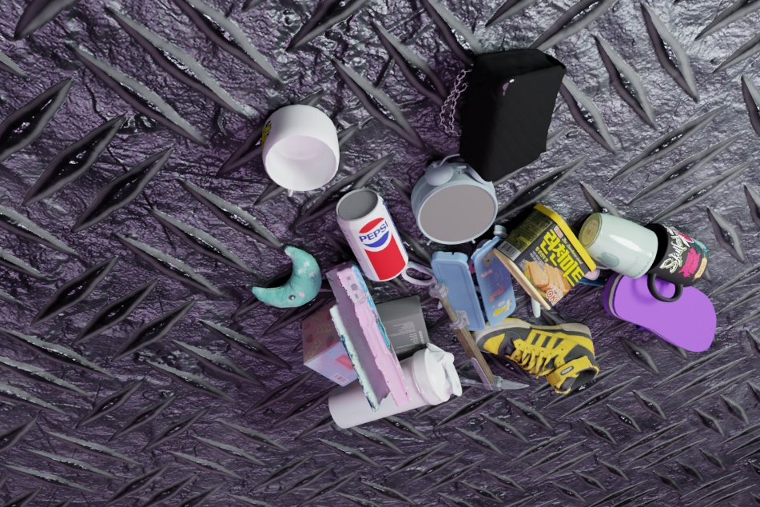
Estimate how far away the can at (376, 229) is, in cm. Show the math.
Opposite edges: (351, 190), (393, 278)
Real size parallel to the image plane ≈ 14.0 cm
Size in the image = √((393 - 351)² + (278 - 190)²) = 98 px
Focal length ≈ 730 px
Distance from the camera = focal length × real size / size in the image = 730 × 14.0 / 98 = 104.3 cm
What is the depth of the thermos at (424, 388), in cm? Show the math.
Opposite edges: (332, 419), (454, 364)
Real size parallel to the image plane ≈ 22.6 cm
Size in the image = √((454 - 332)² + (419 - 364)²) = 134 px
Distance from the camera = focal length × real size / size in the image = 730 × 22.6 / 134 = 123.1 cm
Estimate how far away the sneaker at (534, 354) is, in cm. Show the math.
Opposite edges: (476, 343), (594, 353)
Real size parallel to the image plane ≈ 21.2 cm
Size in the image = √((594 - 476)² + (353 - 343)²) = 118 px
Distance from the camera = focal length × real size / size in the image = 730 × 21.2 / 118 = 131.2 cm
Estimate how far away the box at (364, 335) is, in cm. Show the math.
Opposite edges: (338, 264), (397, 404)
Real size parallel to the image plane ≈ 23.1 cm
Size in the image = √((397 - 338)² + (404 - 264)²) = 152 px
Distance from the camera = focal length × real size / size in the image = 730 × 23.1 / 152 = 110.9 cm
